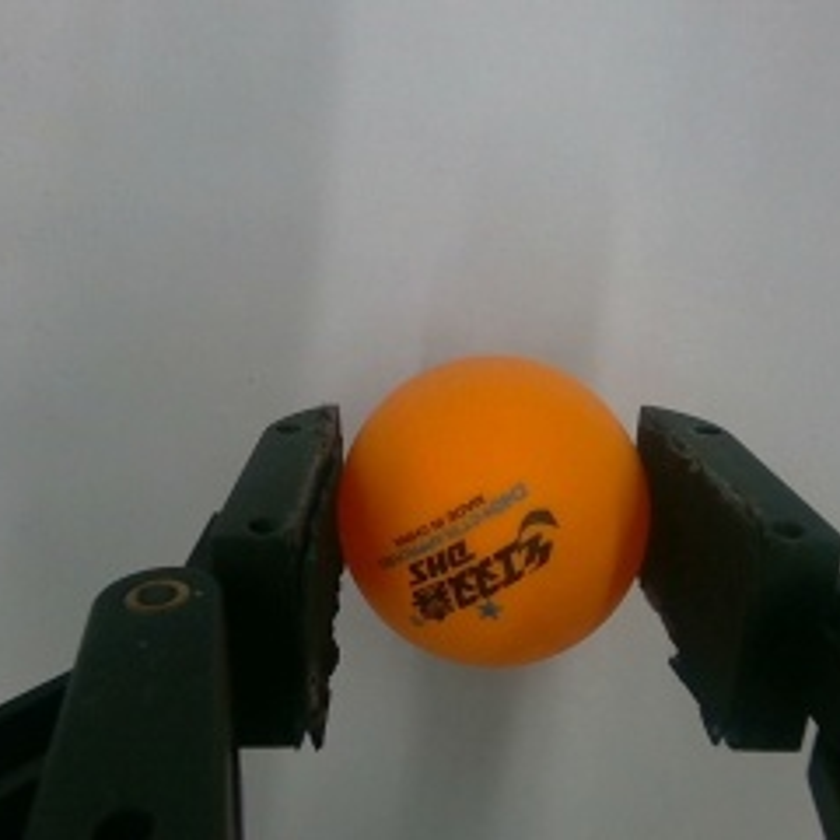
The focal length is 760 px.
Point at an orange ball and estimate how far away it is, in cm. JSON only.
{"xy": [491, 505], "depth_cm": 7.3}
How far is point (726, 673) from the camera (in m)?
0.072
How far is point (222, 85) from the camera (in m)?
0.135
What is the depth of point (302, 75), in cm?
13.4
